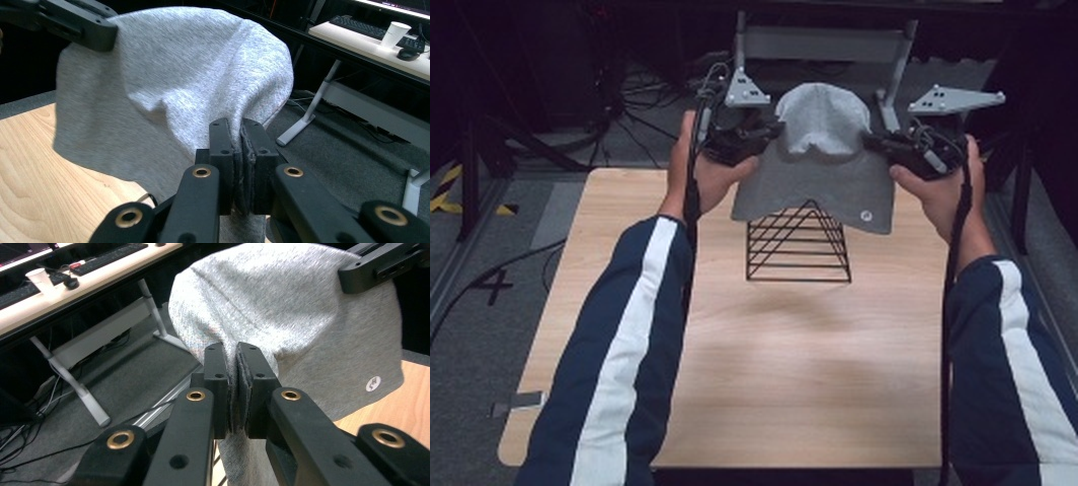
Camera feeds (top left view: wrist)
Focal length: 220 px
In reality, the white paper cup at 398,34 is 66 millimetres wide.
